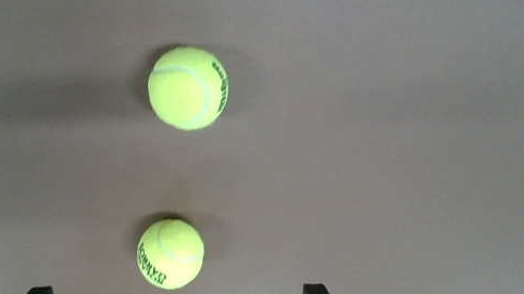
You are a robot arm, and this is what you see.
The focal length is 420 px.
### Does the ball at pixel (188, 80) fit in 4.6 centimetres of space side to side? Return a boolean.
False

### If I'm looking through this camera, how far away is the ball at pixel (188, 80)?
32.6 centimetres from the camera.

